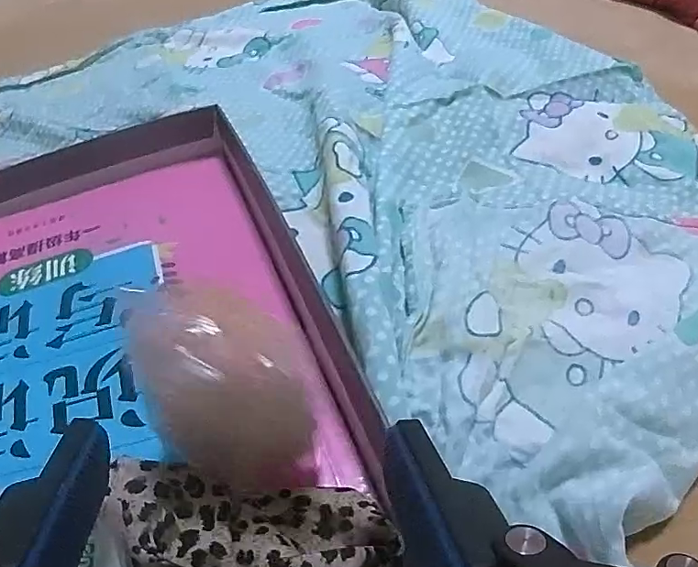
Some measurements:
I want to know how far the spot at (241, 274) is from the camera.
a) 24 cm b) 16 cm
Answer: a) 24 cm
In three-dimensional space, how far apart are the spot at (149, 56) and the spot at (61, 240)?
a) 4 cm b) 8 cm c) 14 cm d) 26 cm
Answer: d) 26 cm
Find the real distance, not the image one, between the spot at (241, 274) and the spot at (16, 340).
a) 10 cm b) 22 cm
Answer: a) 10 cm
From where this photo was taken, how far away is the spot at (6, 179)?
a) 155 cm b) 86 cm c) 48 cm d) 27 cm
Answer: d) 27 cm
how far between the spot at (6, 179) and the spot at (384, 504)
a) 26 cm b) 16 cm
Answer: a) 26 cm
